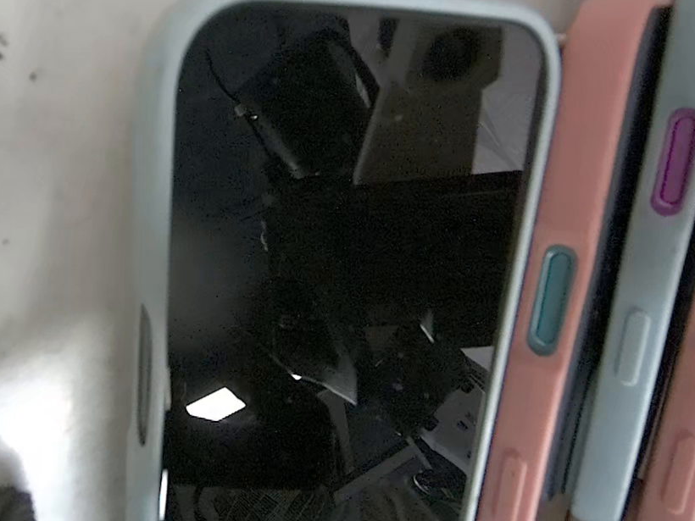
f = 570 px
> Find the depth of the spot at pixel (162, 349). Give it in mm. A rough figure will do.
Approximately 87 mm.
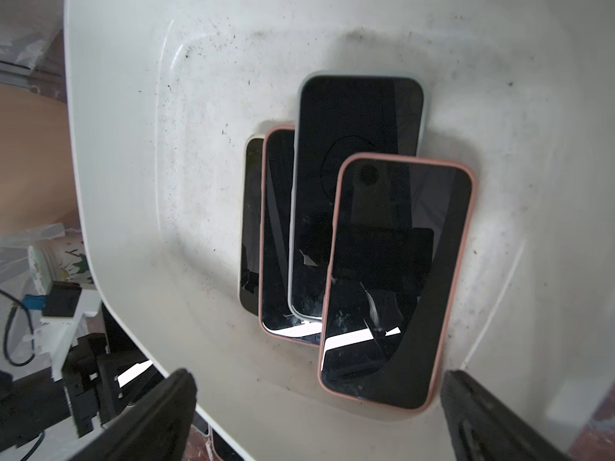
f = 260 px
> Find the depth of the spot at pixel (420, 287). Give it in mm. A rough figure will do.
Approximately 146 mm.
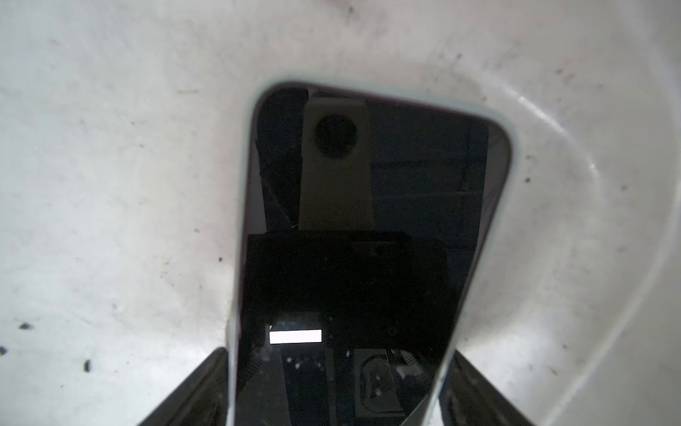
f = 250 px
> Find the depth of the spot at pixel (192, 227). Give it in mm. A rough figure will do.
Approximately 78 mm.
